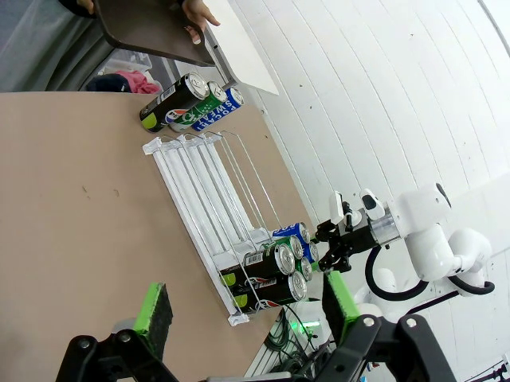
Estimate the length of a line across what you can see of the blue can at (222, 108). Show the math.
Real span ≈ 12.2 cm
Opposite edges: (202, 129), (239, 92)
Span in pixels = sqrt((239 - 202)^2 + (129 - 92)^2) = 52 px
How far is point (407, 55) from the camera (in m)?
1.65
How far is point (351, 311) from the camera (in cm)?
11.1
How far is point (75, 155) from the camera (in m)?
0.36
